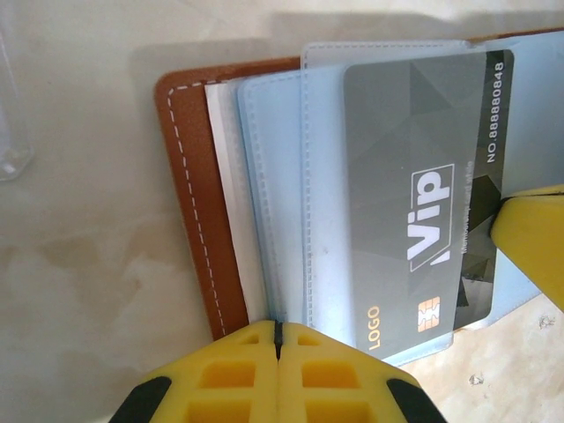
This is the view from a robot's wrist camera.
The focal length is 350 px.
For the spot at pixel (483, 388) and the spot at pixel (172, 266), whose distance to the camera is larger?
The spot at pixel (483, 388).
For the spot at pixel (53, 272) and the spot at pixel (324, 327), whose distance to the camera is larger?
The spot at pixel (324, 327).
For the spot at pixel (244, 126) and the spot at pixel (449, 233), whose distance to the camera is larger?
The spot at pixel (449, 233).
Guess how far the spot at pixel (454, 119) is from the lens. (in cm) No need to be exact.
9 cm.
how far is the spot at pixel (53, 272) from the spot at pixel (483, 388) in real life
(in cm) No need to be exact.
18 cm.
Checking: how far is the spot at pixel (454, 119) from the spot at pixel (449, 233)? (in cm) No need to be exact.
3 cm.
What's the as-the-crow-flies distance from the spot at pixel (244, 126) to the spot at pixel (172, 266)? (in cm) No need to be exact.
4 cm.
